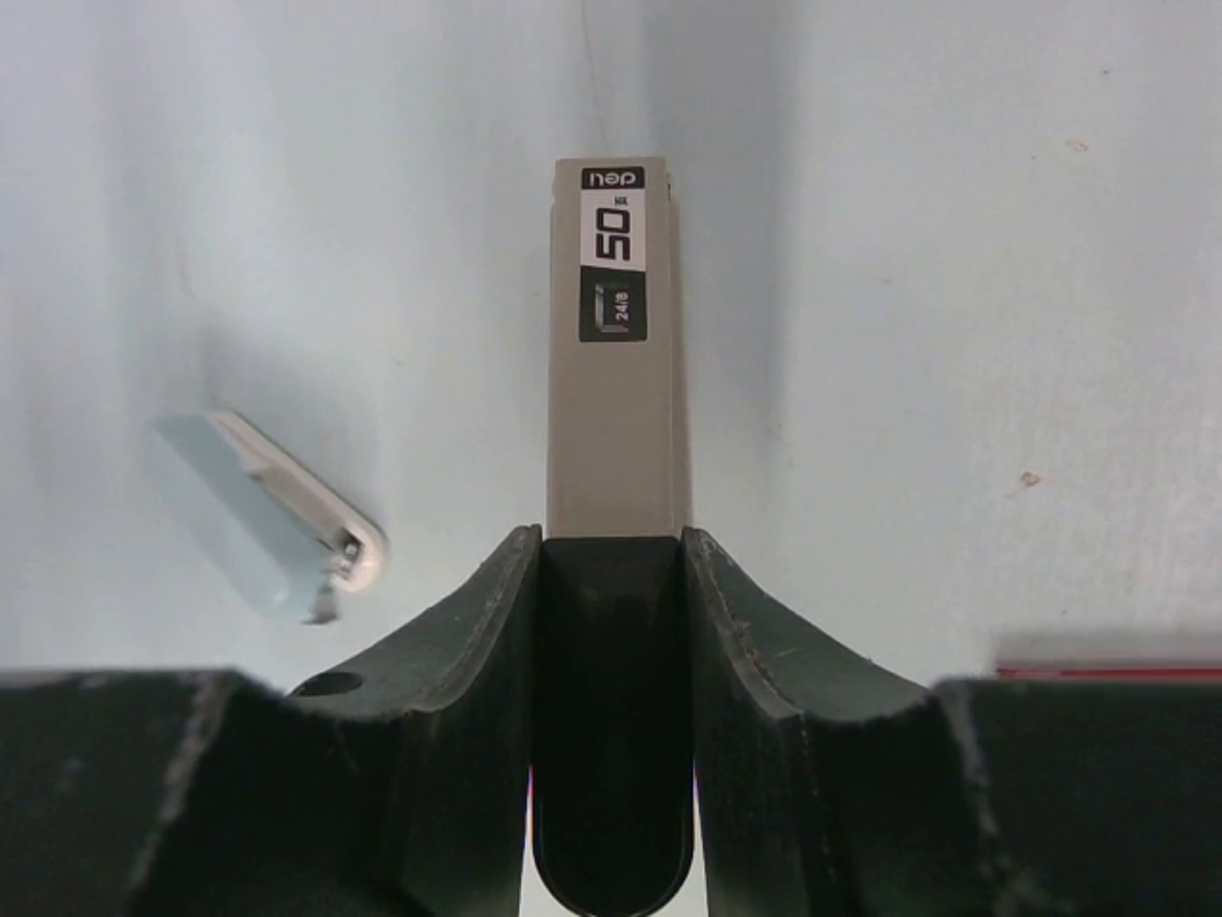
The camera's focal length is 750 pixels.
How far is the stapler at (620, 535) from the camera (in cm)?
12.6
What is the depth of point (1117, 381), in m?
0.19
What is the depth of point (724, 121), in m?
0.22
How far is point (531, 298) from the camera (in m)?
0.25
